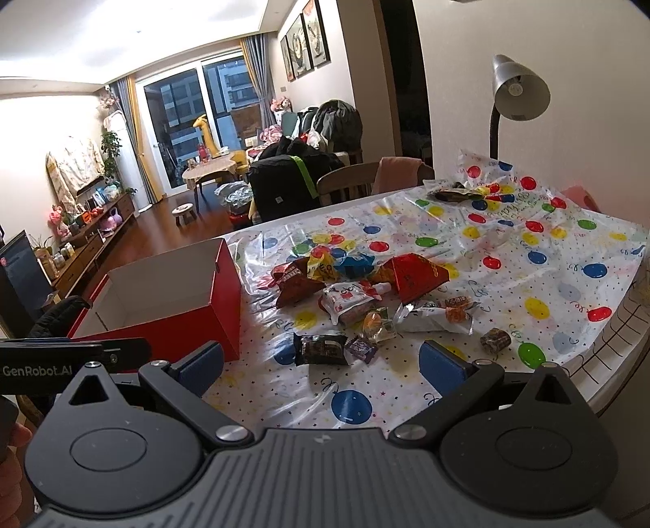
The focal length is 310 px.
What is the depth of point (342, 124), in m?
2.098
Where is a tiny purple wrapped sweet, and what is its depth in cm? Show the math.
Position in the image: (361, 348)
Edge pixels: (349, 341), (374, 356)
Size in pixels = sqrt((374 - 349)^2 + (356 - 341)^2) = 29 px
Physical size ≈ 4.0 cm
Distance from the camera = focal length * physical size / size in pixels = 310 * 4.0 / 29 = 42.8 cm
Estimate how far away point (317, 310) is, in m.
0.490
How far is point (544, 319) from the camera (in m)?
0.367
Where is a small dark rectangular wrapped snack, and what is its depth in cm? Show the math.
Position in the image: (320, 348)
Edge pixels: (294, 349), (345, 349)
Size in pixels = 345 - 294 = 51 px
Physical size ≈ 6.7 cm
Distance from the camera = focal length * physical size / size in pixels = 310 * 6.7 / 51 = 40.7 cm
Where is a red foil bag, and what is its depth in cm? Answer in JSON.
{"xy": [418, 276], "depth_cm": 44.5}
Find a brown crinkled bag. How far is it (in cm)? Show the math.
Position in the image: (294, 284)
Edge pixels: (288, 264), (302, 300)
Size in pixels = sqrt((302 - 288)^2 + (300 - 264)^2) = 39 px
Physical size ≈ 6.5 cm
Distance from the camera = focal length * physical size / size in pixels = 310 * 6.5 / 39 = 51.7 cm
